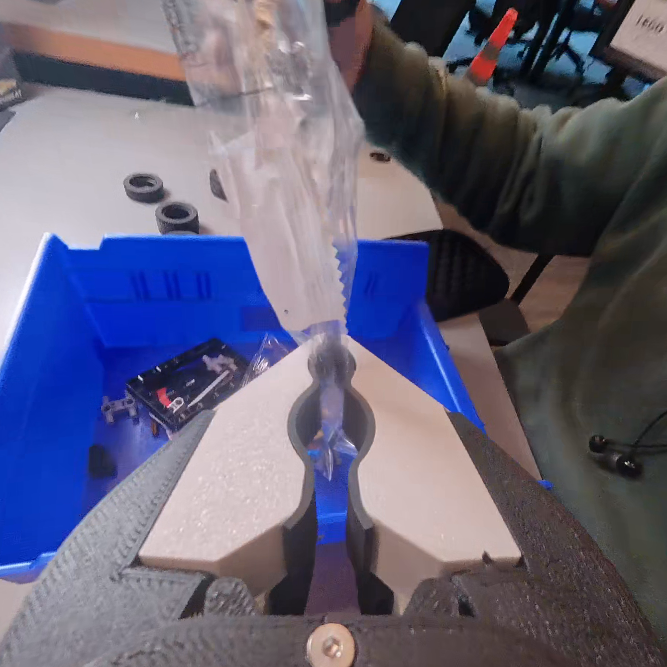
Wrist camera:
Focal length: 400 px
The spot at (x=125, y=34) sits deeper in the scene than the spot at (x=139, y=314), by 313mm.
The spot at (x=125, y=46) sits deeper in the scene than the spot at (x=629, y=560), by 359mm.
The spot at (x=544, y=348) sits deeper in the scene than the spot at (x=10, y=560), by 226mm.
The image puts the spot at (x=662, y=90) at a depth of 363mm.
